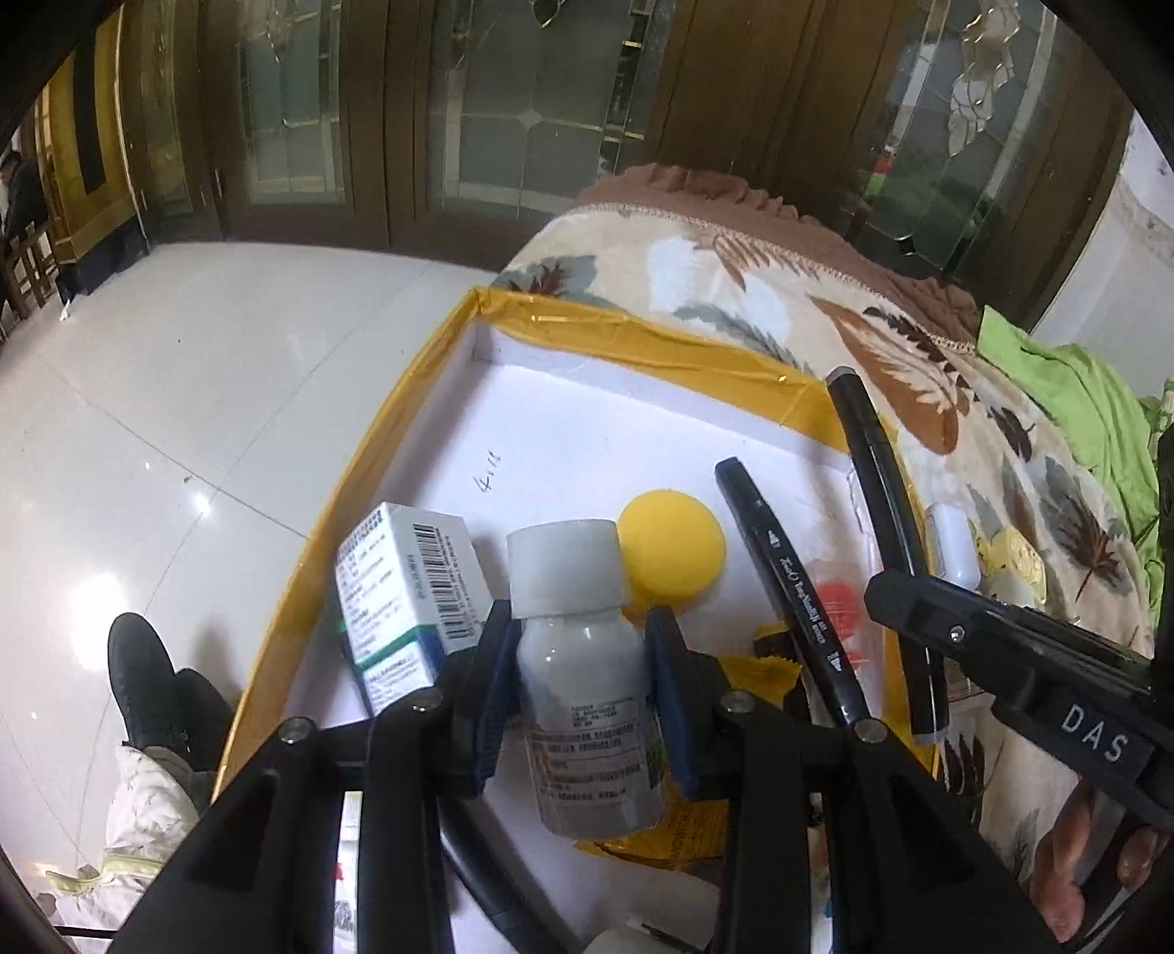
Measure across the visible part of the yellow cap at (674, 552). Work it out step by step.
Actual size ≈ 4.1 cm
Edge pixels: (663, 489), (684, 606)
Size in pixels = √((684 - 663)² + (606 - 489)²) = 119 px
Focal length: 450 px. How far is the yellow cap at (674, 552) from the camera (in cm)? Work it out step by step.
Distance from the camera = focal length × actual size / size in pixels = 450 × 4.1 / 119 = 15.5 cm
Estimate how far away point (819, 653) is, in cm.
14.4
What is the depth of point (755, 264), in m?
0.333
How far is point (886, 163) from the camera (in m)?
0.549
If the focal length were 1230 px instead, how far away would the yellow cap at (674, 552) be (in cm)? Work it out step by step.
Distance from the camera = focal length × actual size / size in pixels = 1230 × 4.1 / 119 = 42.4 cm
